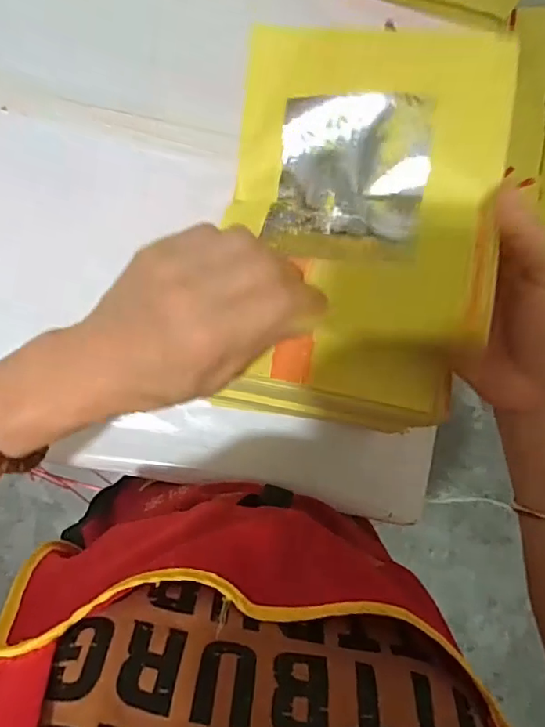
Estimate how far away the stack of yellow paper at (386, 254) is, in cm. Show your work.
Edges: (381, 30), (381, 431)
Actual size: about 23.6 cm
Size in pixels = 431 - 30 = 401 px
Focal length: about 540 px
Distance = focal length * actual size / size in pixels = 540 * 23.6 / 401 = 31.8 cm
